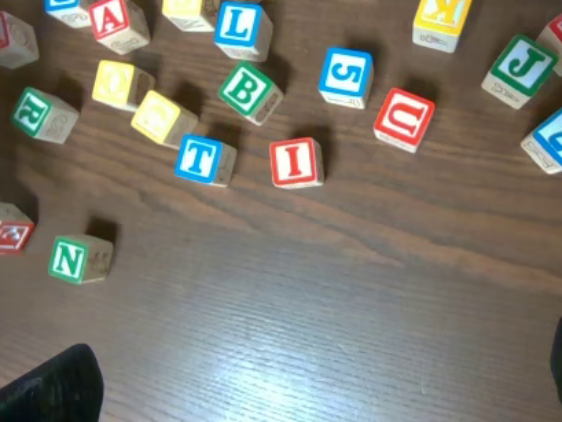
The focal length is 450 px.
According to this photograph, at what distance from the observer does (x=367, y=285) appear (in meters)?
0.31

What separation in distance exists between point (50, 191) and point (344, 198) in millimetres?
245

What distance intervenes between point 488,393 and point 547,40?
0.23m

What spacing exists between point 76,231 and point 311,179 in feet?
0.68

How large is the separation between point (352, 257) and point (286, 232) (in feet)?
0.17

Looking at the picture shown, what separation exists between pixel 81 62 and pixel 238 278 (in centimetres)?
22.1

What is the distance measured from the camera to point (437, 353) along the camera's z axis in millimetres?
295

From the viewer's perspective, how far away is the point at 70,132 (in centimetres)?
37.6

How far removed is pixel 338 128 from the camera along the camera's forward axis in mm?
317

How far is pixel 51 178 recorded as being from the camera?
381mm

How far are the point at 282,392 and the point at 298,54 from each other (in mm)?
246

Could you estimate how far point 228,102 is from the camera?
0.31 metres

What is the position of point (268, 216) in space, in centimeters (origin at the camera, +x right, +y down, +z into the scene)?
(-0.8, 0.4, 32.9)

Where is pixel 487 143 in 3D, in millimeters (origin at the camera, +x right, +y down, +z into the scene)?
(139, -45, 290)

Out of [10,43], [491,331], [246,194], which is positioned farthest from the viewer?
[10,43]

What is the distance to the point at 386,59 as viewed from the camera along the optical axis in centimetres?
30.9

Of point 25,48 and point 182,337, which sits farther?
point 25,48

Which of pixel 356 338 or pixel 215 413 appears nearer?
pixel 356 338

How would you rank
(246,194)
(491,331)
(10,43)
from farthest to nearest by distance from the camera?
(10,43), (246,194), (491,331)

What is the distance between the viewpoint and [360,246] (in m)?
0.31

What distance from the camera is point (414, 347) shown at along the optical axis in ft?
0.98

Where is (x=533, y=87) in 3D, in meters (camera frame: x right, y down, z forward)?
(0.152, -0.074, 0.256)

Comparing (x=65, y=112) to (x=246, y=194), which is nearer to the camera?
(x=246, y=194)
